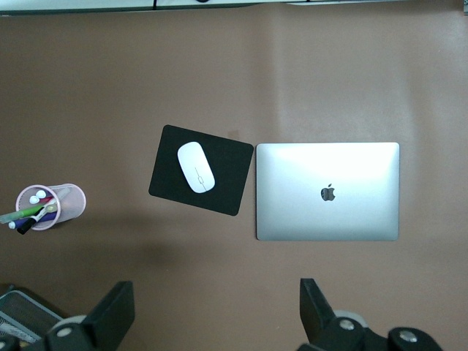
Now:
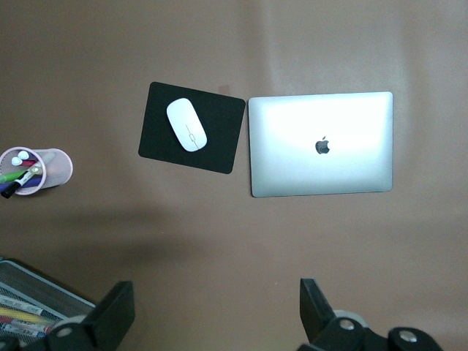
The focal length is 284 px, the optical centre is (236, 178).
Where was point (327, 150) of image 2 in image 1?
[332, 197]
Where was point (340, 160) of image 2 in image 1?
[345, 208]
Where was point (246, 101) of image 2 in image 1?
[254, 146]
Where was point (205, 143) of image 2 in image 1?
[212, 186]
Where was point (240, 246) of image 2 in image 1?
[243, 287]
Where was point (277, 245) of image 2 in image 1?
[280, 289]
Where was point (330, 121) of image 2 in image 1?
[337, 168]
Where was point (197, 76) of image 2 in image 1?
[208, 121]
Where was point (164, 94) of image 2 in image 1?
[176, 137]
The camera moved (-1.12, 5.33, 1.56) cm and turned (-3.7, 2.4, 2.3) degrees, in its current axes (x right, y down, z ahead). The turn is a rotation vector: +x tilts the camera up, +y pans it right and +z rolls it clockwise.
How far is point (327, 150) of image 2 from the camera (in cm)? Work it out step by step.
Same point in image 1: (332, 197)
Lens distortion: small
With the camera's turn undone = (332, 197) rotated by (3.7, -2.4, -2.3) degrees = (319, 175)
Disparity in y = 175 - 150 = 25 px
Pixels from centre = 175 - 178 = -3 px
Depth = (focal length * move down - pixels from centre * move ahead) / disparity = (284 * 5.33 - (-3) * 1.56) / 25 = (1513.72 - (-4.68)) / 25 = 1518.4 / 25 = 60.7 cm
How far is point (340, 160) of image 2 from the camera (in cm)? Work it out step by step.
Same point in image 1: (345, 208)
Lens distortion: small
With the camera's turn undone = (345, 208) rotated by (3.7, -2.4, -2.3) degrees = (332, 185)
Disparity in y = 185 - 160 = 25 px
Pixels from centre = 185 - 178 = 7 px
Depth = (focal length * move down - pixels from centre * move ahead) / disparity = (284 * 5.33 - 7 * 1.56) / 25 = (1513.72 - 10.92) / 25 = 1502.8 / 25 = 60.1 cm
